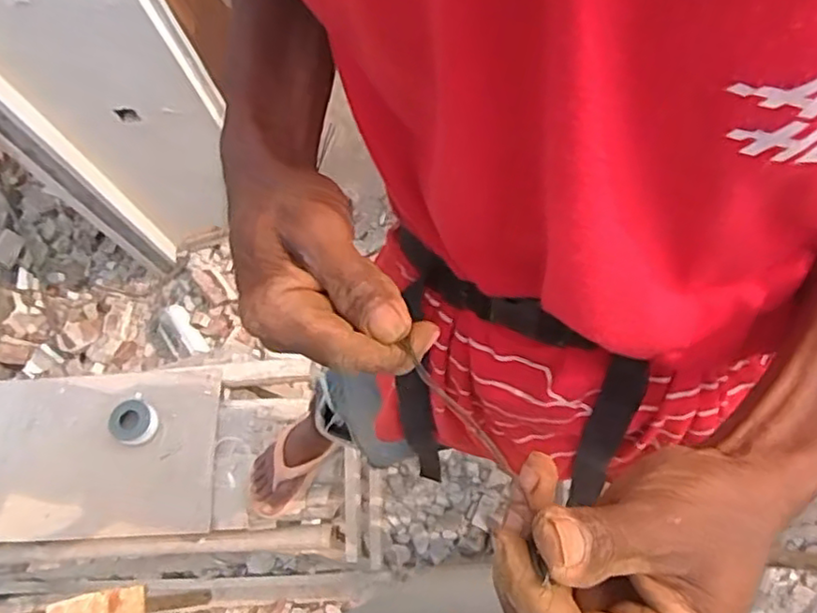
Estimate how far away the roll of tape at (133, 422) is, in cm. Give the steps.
Edges: (107, 422), (159, 422)
Real span ~ 10.4 cm
Span in the image = 159 - 107 = 52 px
Focal length ~ 650 px
Depth = focal length * real span / span in the image = 650 * 10.4 / 52 = 130.0 cm
